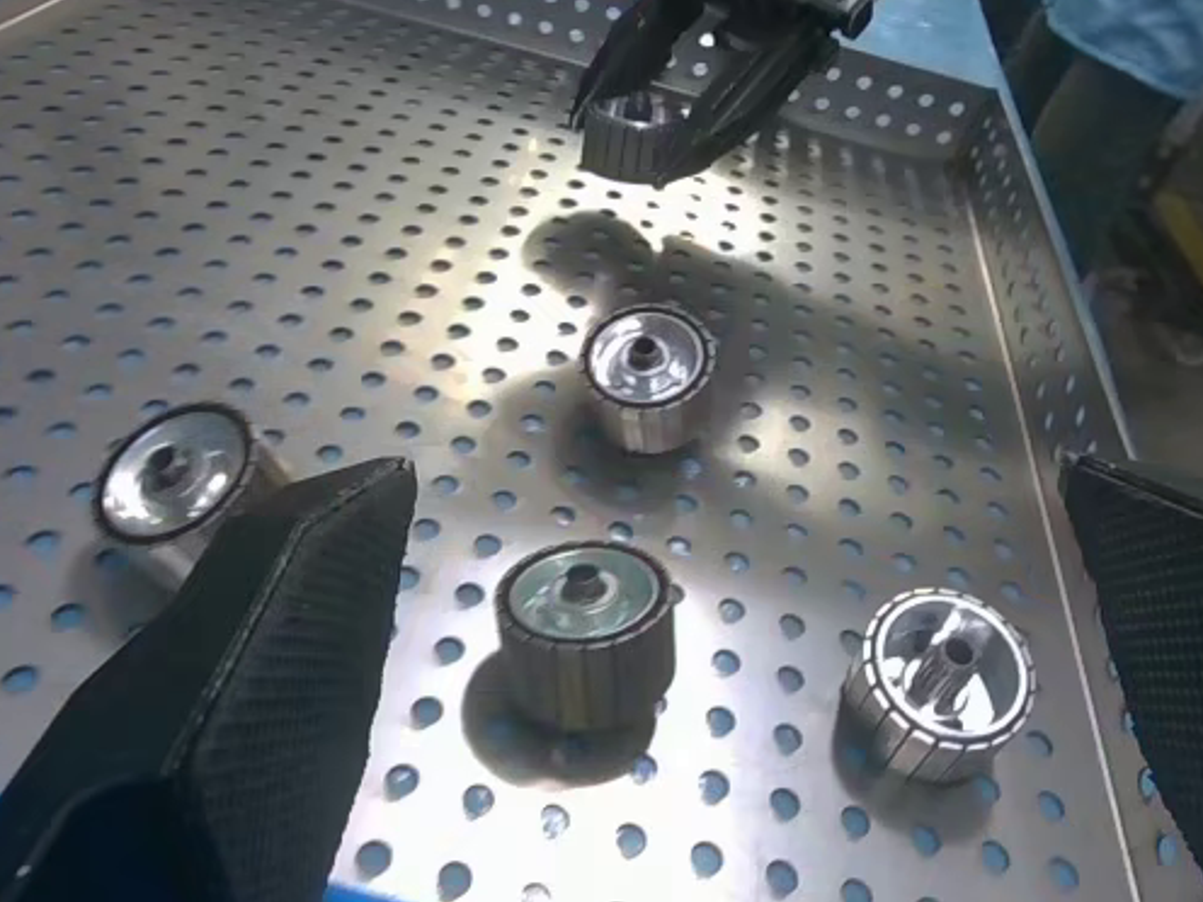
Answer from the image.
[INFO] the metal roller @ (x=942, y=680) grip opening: 3.4 cm
